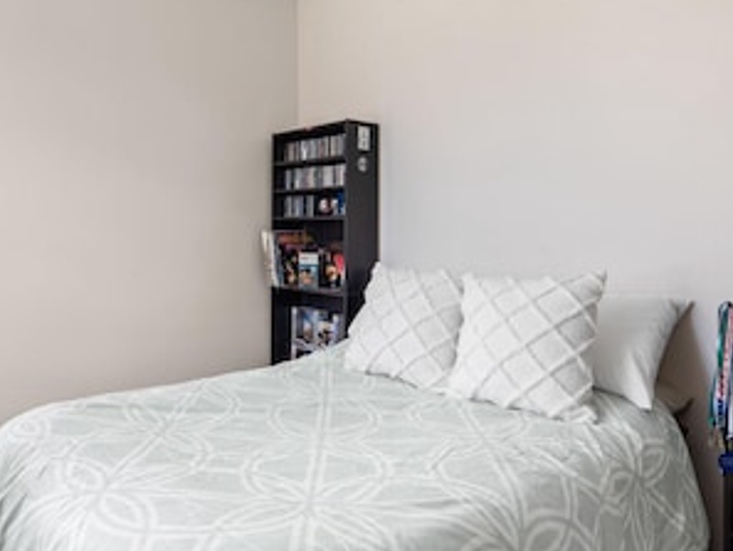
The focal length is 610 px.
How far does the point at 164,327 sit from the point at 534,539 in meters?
2.18

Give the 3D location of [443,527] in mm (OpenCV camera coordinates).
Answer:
(136, 500, 1309)

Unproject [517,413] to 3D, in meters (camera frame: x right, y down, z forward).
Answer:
(0.44, 0.42, 2.04)

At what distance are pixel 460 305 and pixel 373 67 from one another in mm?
1484

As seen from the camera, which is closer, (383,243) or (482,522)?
(482,522)

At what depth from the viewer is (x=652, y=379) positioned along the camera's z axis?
7.12 feet

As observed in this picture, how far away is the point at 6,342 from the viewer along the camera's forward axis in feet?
8.24

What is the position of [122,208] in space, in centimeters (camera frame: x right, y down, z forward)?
(-123, -34, 286)

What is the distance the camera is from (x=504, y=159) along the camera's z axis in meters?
2.75

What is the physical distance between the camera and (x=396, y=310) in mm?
2496

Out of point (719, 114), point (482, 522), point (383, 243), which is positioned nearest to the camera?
point (482, 522)

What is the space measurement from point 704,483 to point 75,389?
2.55m

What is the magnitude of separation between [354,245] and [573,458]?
166 centimetres

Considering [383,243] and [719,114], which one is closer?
[719,114]

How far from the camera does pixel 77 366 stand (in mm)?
2756

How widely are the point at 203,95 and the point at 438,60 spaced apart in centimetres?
124

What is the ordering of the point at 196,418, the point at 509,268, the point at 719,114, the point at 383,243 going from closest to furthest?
1. the point at 196,418
2. the point at 719,114
3. the point at 509,268
4. the point at 383,243

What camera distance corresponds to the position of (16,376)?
8.37 feet

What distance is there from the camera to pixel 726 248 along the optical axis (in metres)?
2.24

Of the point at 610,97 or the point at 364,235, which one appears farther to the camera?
the point at 364,235

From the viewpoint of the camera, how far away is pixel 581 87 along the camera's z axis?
8.25 ft

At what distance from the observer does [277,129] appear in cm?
354

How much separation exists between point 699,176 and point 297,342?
2.10m
